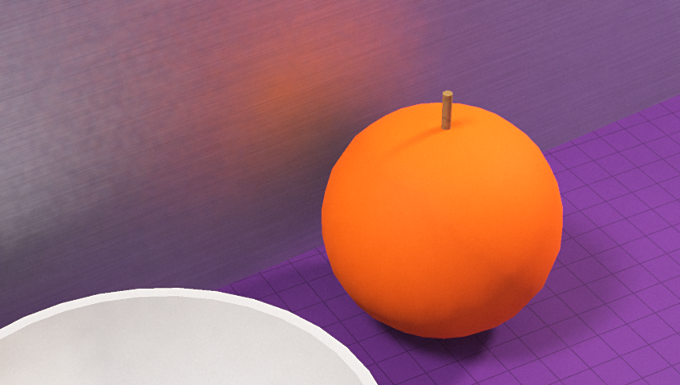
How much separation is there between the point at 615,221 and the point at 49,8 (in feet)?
0.610

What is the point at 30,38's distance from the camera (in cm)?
36.5

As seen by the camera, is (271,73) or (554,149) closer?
(271,73)

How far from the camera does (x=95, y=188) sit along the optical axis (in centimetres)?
39.8

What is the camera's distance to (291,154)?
17.01 inches

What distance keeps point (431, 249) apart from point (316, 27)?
0.224 ft

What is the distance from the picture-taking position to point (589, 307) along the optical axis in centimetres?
43.5

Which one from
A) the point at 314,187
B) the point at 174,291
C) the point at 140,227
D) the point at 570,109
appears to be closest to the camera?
the point at 174,291

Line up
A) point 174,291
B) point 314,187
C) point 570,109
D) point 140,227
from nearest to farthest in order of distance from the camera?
1. point 174,291
2. point 140,227
3. point 314,187
4. point 570,109

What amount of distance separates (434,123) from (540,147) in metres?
0.099

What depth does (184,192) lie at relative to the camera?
41.6 centimetres

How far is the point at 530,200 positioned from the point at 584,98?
4.22 inches

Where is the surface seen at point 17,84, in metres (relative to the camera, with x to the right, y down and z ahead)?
(-0.074, -0.025, 0.369)

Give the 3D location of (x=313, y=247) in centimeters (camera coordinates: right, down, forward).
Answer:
(-0.7, 1.6, 45.6)

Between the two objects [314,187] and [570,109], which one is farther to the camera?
[570,109]

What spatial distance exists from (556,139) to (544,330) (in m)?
0.088

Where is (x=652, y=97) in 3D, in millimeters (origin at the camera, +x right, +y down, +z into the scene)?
(101, -31, 515)

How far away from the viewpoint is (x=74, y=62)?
1.231ft

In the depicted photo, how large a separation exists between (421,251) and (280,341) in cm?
4.1

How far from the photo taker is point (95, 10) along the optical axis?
37.1 centimetres

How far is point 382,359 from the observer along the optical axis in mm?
418

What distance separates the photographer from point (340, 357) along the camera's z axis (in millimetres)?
366

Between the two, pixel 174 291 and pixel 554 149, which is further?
pixel 554 149
